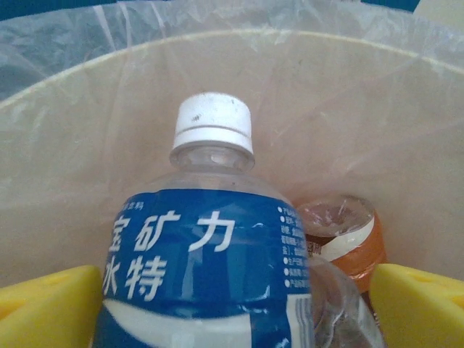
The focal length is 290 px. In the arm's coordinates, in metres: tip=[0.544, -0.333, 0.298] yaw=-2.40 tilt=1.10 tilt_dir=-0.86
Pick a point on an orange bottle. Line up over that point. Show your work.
Orange bottle: pixel (348, 239)
Where the gripper would land: (237, 279)
Error right in the image ~ 0.073 m
Error up in the image ~ 0.044 m
Image right, in the arm's axes = (cos(yaw), sin(yaw)) = (cos(-2.40), sin(-2.40)) = (-0.737, -0.675)
Image up, in the arm's axes = (-sin(yaw), cos(yaw)) = (0.675, -0.737)
Move = error right * image right + error up * image up = 0.073 * (-0.737, -0.675) + 0.044 * (0.675, -0.737) = (-0.024, -0.082) m
Target = tip + move = (0.544, -0.333) + (-0.024, -0.082) = (0.520, -0.415) m
Distance to move = sqrt((-0.024)**2 + (-0.082)**2) = 0.085 m
Lined up before the move (within 0.02 m)? 0.085 >= 0.02, so no
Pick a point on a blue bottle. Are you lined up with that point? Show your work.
Blue bottle: pixel (206, 253)
Where the gripper would land: (237, 279)
Error right in the image ~ -0.009 m
Error up in the image ~ -0.001 m
Image right, in the arm's axes = (cos(yaw), sin(yaw)) = (cos(-2.40), sin(-2.40)) = (-0.737, -0.675)
Image up, in the arm's axes = (-sin(yaw), cos(yaw)) = (0.675, -0.737)
Move = error right * image right + error up * image up = -0.009 * (-0.737, -0.675) + (-0.001) * (0.675, -0.737) = (0.006, 0.007) m
Target = tip + move = (0.544, -0.333) + (0.006, 0.007) = (0.550, -0.326) m
Distance to move = sqrt(0.006**2 + 0.007**2) = 0.009 m
Lined up (within 0.02 m)? 0.009 < 0.02, so yes
